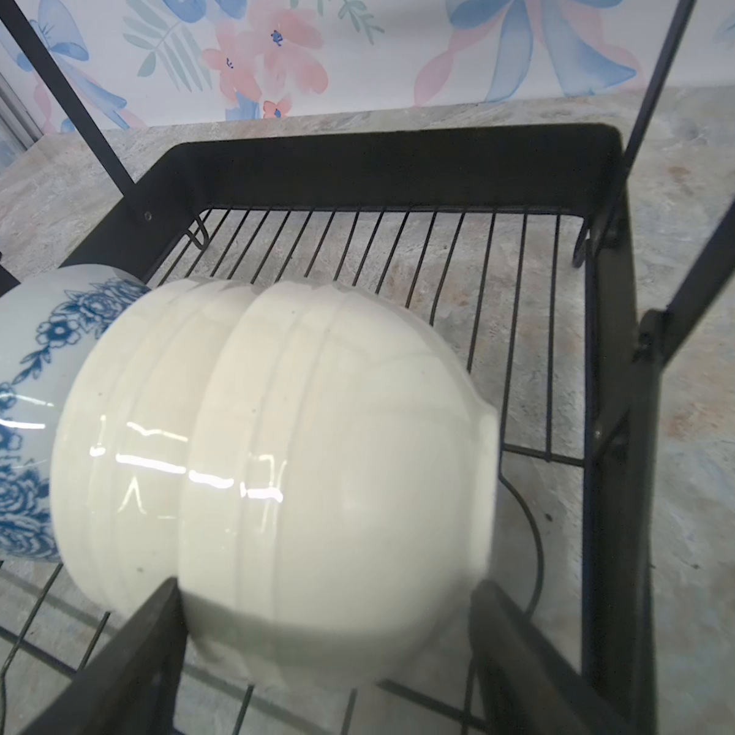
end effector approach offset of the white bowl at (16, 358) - 2 inches
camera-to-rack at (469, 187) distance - 10 inches
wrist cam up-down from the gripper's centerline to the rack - up by 3 inches
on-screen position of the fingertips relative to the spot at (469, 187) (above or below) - below
